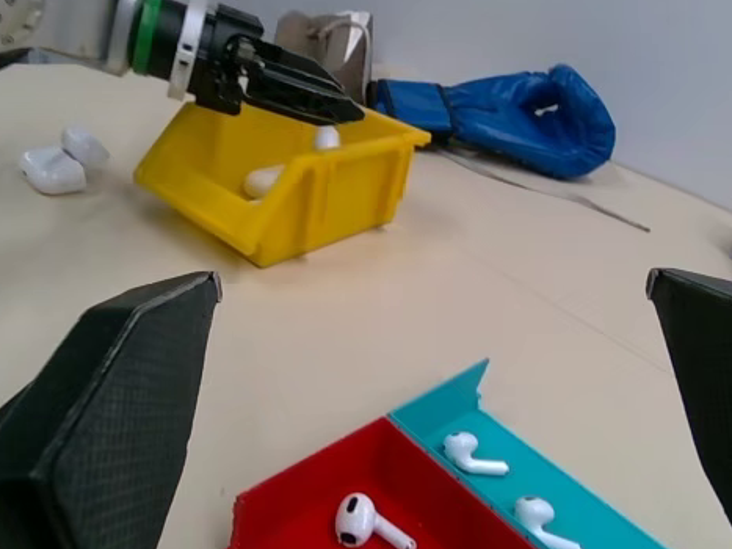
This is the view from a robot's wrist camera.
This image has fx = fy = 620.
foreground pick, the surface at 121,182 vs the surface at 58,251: The surface at 58,251
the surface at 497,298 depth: 0.453 m
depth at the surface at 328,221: 0.446 m
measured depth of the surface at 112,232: 0.429 m
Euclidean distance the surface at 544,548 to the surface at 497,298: 0.242 m
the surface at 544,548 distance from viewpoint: 0.228 m
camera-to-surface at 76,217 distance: 0.440 m
